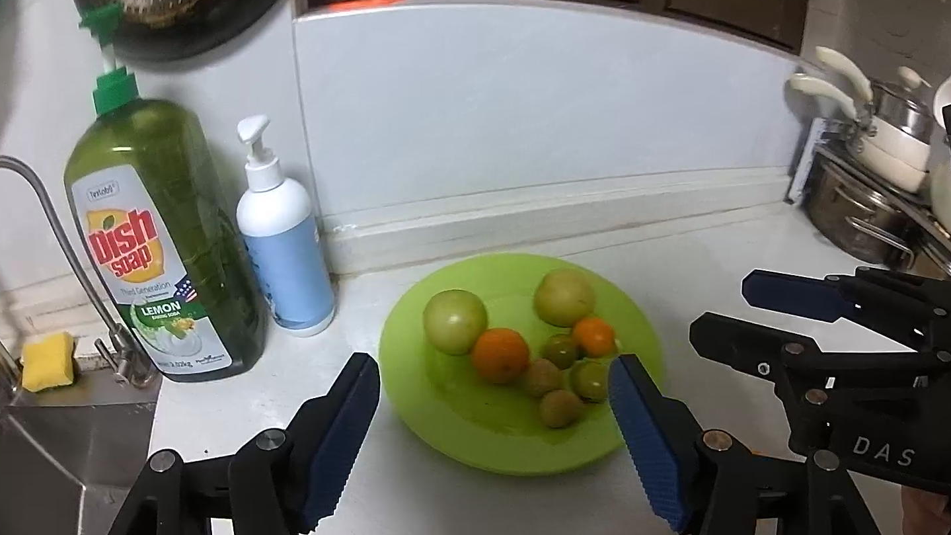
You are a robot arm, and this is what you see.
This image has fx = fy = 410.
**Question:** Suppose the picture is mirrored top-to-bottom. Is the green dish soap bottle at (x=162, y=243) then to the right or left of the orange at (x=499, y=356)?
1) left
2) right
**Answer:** 1

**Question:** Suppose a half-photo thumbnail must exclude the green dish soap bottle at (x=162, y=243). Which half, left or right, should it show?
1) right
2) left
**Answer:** 1

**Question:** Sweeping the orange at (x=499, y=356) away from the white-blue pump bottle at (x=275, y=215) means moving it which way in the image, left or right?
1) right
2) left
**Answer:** 1

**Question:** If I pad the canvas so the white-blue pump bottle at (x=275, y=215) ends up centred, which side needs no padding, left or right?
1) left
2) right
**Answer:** 2

